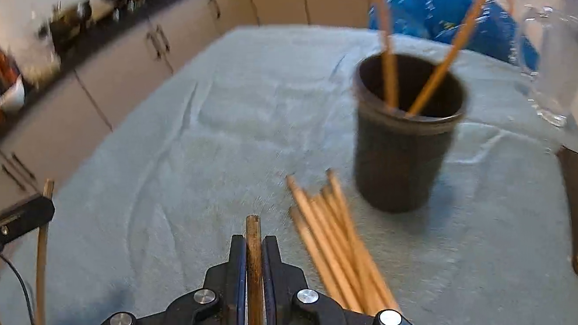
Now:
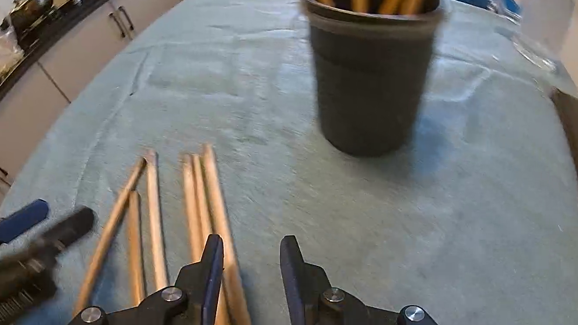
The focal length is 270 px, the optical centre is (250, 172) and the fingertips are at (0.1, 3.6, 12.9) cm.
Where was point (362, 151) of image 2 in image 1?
[388, 208]
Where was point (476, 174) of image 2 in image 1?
[480, 229]
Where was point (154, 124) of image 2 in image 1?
[207, 163]
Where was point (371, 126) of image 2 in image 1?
[400, 189]
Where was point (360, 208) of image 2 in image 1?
[381, 255]
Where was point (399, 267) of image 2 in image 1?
[408, 303]
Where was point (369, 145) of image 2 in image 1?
[395, 204]
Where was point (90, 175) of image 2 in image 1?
[144, 206]
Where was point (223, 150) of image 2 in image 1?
[272, 197]
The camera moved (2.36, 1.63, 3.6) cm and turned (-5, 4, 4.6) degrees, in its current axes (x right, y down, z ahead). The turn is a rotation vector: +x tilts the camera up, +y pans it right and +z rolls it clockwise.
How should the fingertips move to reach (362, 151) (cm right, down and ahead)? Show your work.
Same point in image 1: (388, 208)
Lens distortion: too large to triangulate
Depth by eye: about 15.9 cm
Right of the camera: about 7.1 cm
Down from the camera: about -1.3 cm
Offset = (right, down, depth) - fingertips = (7.1, -1.3, 15.9) - (0.1, 3.6, 12.9) = (7.0, -4.9, 3.0) cm
Between the fingers? no
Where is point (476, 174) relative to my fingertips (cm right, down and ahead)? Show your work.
Same point in image 1: (480, 229)
Lens distortion: too large to triangulate
Depth by eye: about 13.2 cm
Right of the camera: about 15.0 cm
Down from the camera: about 0.2 cm
Offset = (right, down, depth) - fingertips = (15.0, 0.2, 13.2) - (0.1, 3.6, 12.9) = (14.9, -3.4, 0.3) cm
Between the fingers? no
